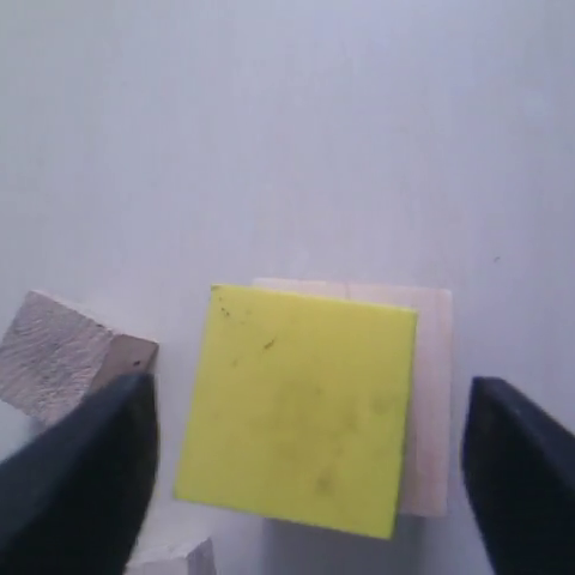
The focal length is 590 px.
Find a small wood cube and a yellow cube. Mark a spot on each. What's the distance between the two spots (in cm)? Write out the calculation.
Small wood cube: at (56, 353), depth ~ 26.3 cm
Yellow cube: at (302, 395), depth ~ 15.8 cm
Gap in the image plane ~ 11.0 cm
Depth gap = 26.3 - 15.8 = 10.5 cm
Total distance = sqrt(gap in the image plane**2 + depth gap**2) = sqrt(11.0**2 + 10.5**2) = 15.2 cm
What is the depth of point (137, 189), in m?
0.332
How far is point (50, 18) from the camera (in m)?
0.364
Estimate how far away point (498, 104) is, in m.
0.320
